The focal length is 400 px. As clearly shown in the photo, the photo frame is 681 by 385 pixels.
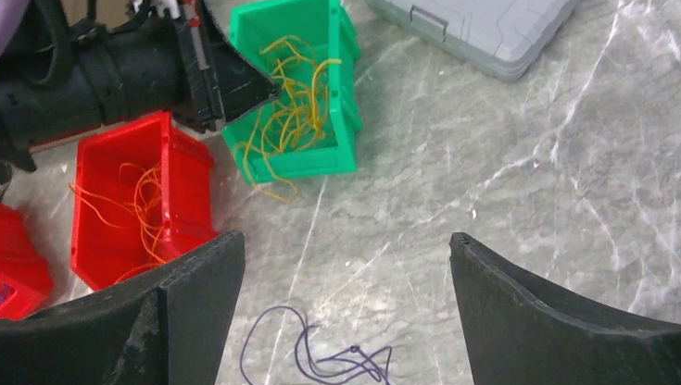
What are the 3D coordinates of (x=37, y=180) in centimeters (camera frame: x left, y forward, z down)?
(42.1, 57.5, -1.8)

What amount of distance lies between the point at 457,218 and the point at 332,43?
20.0 centimetres

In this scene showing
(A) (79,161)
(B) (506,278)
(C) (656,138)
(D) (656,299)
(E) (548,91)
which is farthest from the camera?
(A) (79,161)

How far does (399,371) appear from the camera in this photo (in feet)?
1.161

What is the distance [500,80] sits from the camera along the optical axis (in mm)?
383

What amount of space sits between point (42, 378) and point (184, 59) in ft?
0.826

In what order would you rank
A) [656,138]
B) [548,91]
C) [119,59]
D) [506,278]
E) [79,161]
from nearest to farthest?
[506,278]
[119,59]
[656,138]
[548,91]
[79,161]

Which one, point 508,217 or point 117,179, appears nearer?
point 508,217

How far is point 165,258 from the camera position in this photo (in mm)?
453

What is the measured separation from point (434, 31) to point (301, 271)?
27.3 centimetres

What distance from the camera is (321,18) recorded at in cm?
42.6

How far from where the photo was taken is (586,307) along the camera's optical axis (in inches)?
2.97

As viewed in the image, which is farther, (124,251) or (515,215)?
(124,251)

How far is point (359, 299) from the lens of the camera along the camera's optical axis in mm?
382

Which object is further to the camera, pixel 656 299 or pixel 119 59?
pixel 656 299

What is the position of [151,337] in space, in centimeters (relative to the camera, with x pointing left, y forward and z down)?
(4.0, 8.6, 3.0)

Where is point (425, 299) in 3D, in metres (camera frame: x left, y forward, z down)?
(-0.078, 0.362, 0.097)

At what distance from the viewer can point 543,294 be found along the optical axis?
0.083m

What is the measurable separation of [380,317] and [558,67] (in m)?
0.294

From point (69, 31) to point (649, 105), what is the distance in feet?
1.445

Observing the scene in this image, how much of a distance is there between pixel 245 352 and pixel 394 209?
0.206 m

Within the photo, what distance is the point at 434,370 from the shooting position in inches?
13.56

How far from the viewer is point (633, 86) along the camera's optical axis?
34.8 cm
